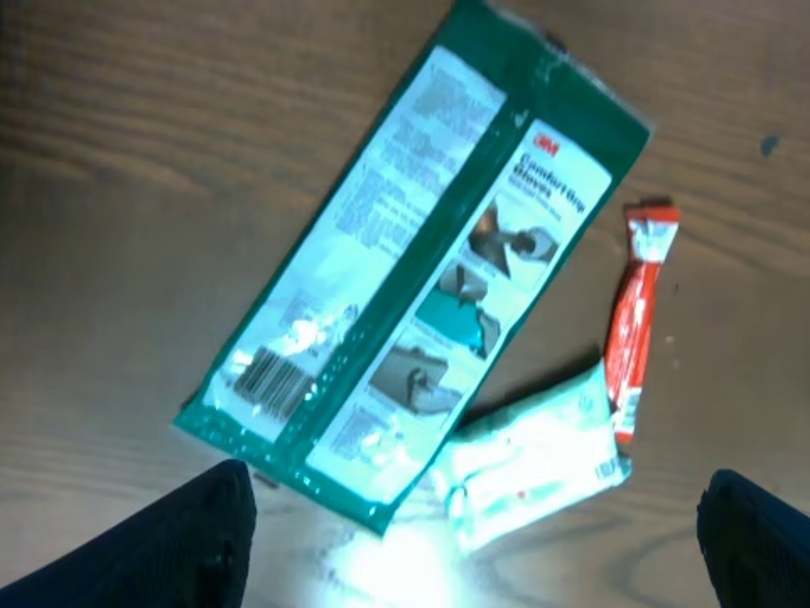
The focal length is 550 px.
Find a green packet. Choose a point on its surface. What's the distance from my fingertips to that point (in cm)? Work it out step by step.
Where the fingertips would meet: at (476, 497), depth ≈ 9.5 cm
Green packet: at (505, 142), depth ≈ 31.2 cm
Forward = object depth − fingertip depth = 31.2 − 9.5 = 21.7 cm
Right of the fingertips ≈ 1.4 cm
Down from the fingertips ≈ -12.5 cm
Distance = √(forward² + right² + down²) = √(21.7² + 1.4² + (-12.5)²) = 25.1 cm
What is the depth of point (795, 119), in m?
0.361
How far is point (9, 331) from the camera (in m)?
0.294
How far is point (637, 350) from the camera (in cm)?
34.9
